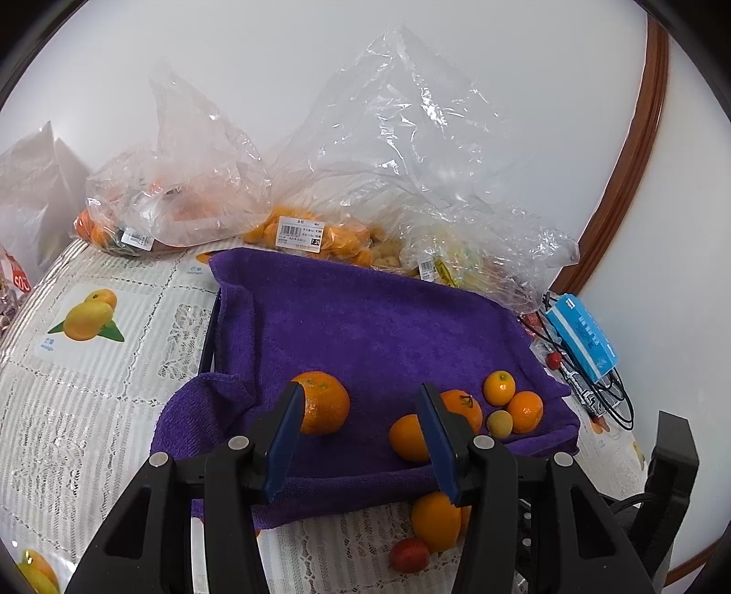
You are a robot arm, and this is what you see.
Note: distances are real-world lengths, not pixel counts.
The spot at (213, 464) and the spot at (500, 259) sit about 351 mm from each other.
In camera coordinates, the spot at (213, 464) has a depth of 62 mm.
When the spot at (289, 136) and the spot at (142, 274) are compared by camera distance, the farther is the spot at (289, 136).
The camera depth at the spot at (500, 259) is 315 mm.
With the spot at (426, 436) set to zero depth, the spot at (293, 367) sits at 106 mm.
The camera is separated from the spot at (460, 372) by 267 mm.
